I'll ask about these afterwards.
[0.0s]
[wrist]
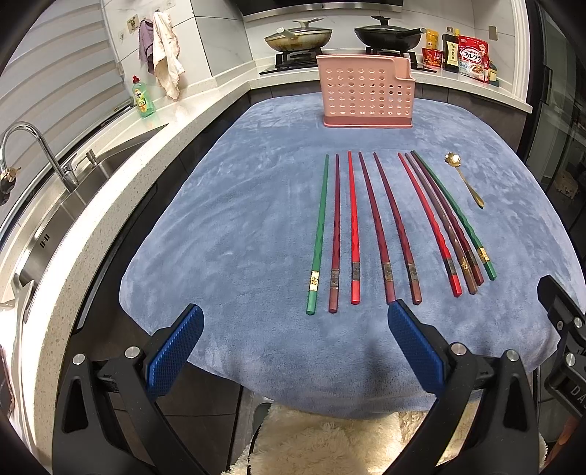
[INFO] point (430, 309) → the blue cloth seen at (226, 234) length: 227 millimetres
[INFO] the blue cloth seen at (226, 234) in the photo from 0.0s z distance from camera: 255 millimetres
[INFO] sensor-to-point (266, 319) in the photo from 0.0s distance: 184 millimetres
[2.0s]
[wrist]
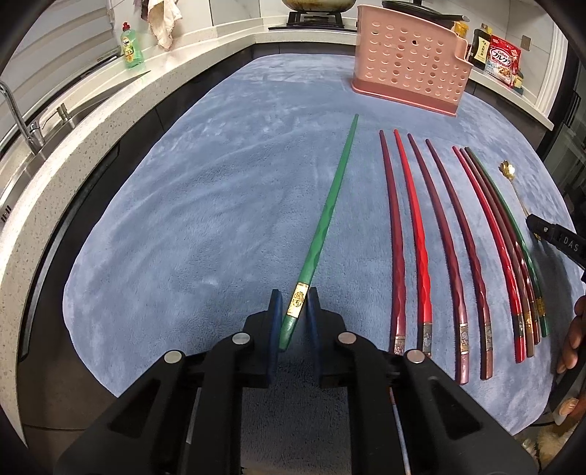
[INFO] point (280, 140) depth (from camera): 201 millimetres
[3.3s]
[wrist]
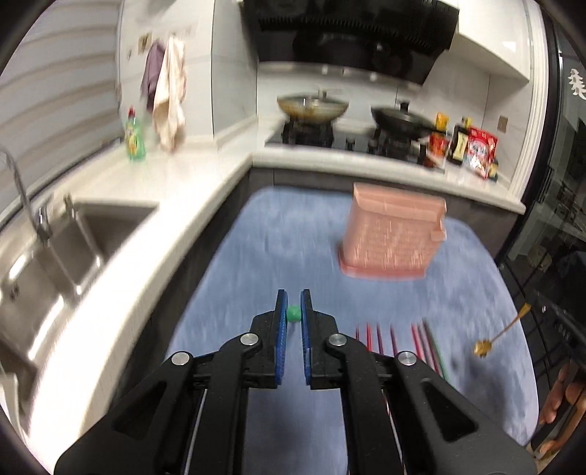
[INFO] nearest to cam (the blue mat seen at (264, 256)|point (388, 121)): the blue mat seen at (264, 256)
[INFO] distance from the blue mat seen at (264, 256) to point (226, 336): 174 millimetres
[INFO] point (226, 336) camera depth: 292 millimetres
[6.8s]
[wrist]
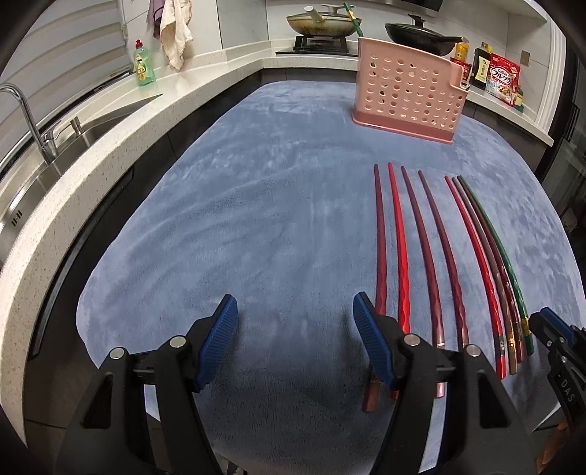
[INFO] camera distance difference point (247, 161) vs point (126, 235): 61 millimetres
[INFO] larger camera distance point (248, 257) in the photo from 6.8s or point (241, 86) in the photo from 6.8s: point (241, 86) in the photo from 6.8s
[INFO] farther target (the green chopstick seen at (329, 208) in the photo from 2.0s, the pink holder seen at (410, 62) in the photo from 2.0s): the pink holder
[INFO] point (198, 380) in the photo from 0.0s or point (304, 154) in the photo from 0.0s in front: point (304, 154) in the photo from 0.0s
